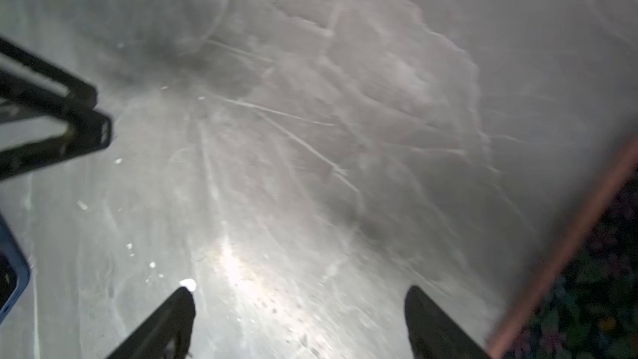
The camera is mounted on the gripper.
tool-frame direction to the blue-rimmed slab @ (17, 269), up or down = down
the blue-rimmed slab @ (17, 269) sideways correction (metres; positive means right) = -0.25
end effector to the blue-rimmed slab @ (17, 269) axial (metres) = 0.11
